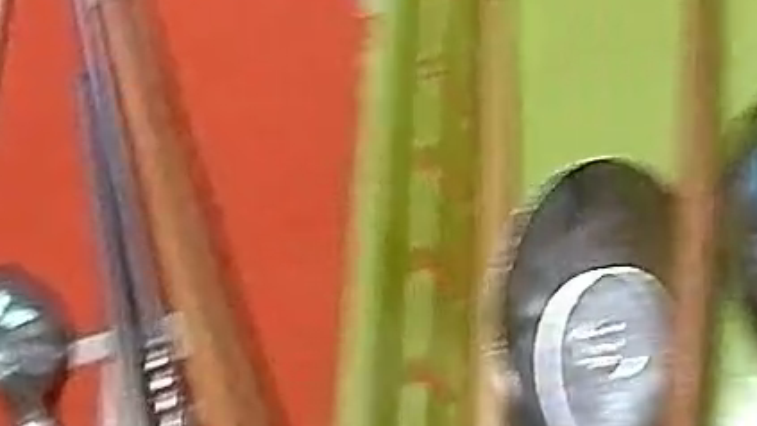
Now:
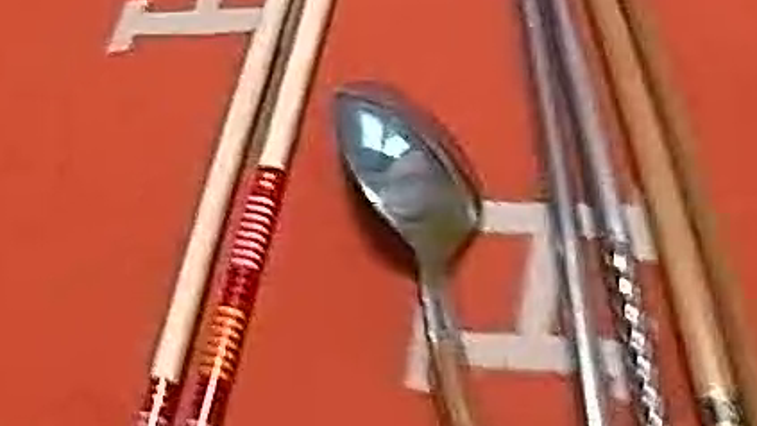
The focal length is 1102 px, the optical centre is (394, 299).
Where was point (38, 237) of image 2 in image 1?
out of view
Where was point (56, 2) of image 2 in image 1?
out of view
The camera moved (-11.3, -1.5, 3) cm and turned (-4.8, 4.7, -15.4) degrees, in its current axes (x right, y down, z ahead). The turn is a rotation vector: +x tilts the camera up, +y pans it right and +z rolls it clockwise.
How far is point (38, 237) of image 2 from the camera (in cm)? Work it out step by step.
In image 1: out of view, so can't triangulate
Estimated depth ≈ 23.9 cm
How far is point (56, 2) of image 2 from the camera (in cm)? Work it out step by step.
In image 1: out of view, so can't triangulate
Estimated depth ≈ 26.8 cm
